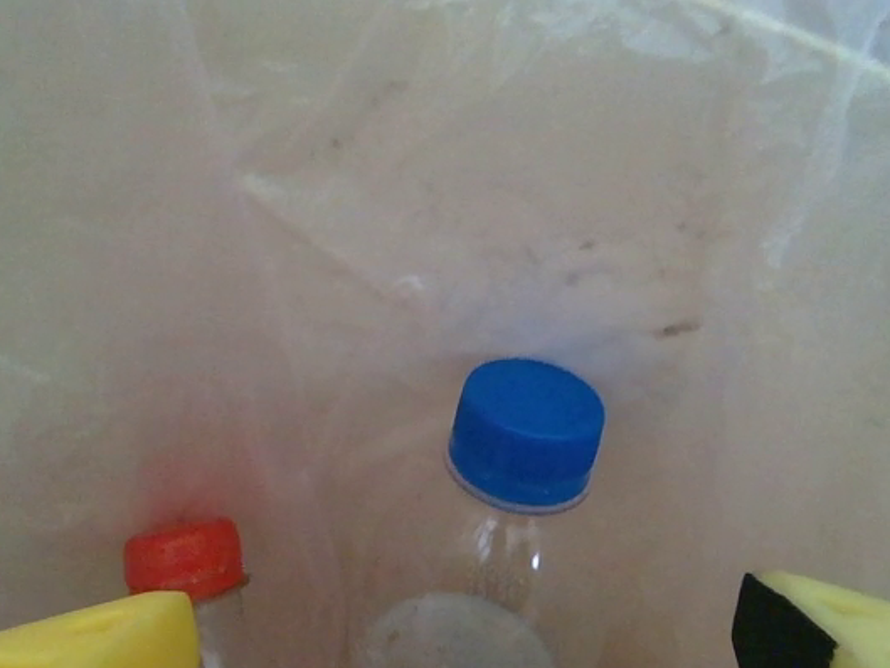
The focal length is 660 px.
Q1. Operator question: how far should I jog the arm left/right and up/down to center on the blue cap at (527, 428)?
A1. Right by 0.012 m, up by 0.004 m

Q2. Operator question: how far should I jog the arm left/right and up/down to center on the blue-capped bottle at (480, 611)?
A2. Right by 0.004 m, down by 0.047 m

Q3. Would a move to the left bring the gripper in line with the red cap at (190, 557)?
A3. Yes

